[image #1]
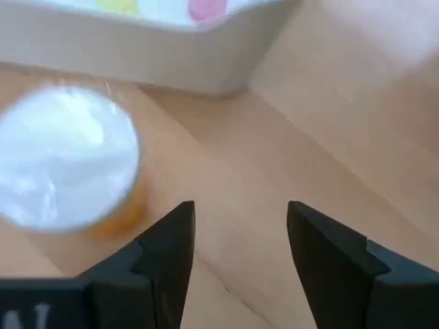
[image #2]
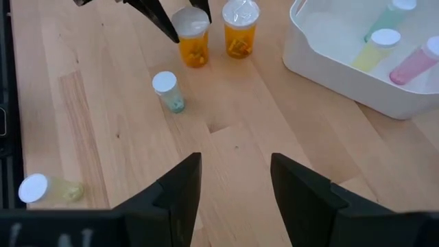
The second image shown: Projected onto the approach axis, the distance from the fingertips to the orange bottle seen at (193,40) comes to 19 centimeters.
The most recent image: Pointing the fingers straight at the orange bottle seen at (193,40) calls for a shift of 4 centimeters left and 6 centimeters up.
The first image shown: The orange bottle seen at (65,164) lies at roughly 9 centimeters from the camera.
